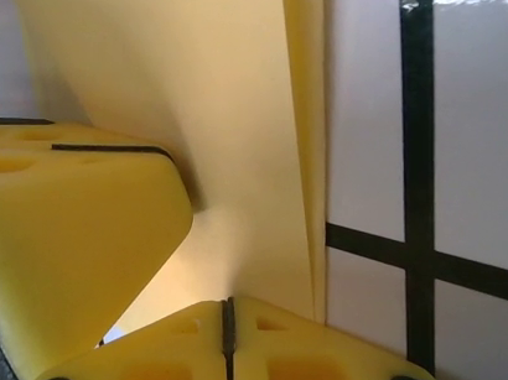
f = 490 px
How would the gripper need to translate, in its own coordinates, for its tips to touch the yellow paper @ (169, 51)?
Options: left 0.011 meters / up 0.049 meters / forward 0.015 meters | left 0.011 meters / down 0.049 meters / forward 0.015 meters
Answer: left 0.011 meters / up 0.049 meters / forward 0.015 meters
